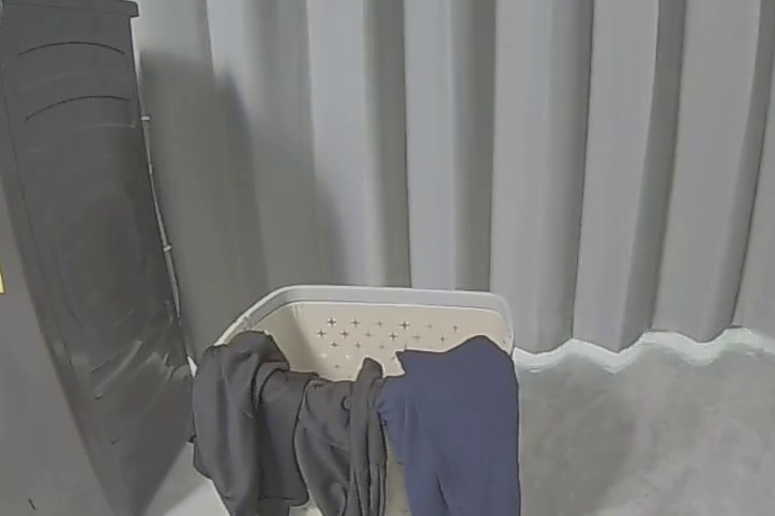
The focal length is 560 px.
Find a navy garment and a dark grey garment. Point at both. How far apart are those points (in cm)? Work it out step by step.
Navy garment: pixel (453, 408), depth ≈ 58.0 cm
Dark grey garment: pixel (282, 437), depth ≈ 62.7 cm
Offset across the image ≈ 20.7 cm
Depth offset = 62.7 − 58.0 = 4.7 cm
Distance = √(offset across the image² + depth offset²) = √(20.7² + 4.7²) = 21.2 cm
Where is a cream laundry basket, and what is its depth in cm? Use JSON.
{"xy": [331, 328], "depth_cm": 87.9}
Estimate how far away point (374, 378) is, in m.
0.635
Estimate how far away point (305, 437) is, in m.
0.623
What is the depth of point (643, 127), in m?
1.111
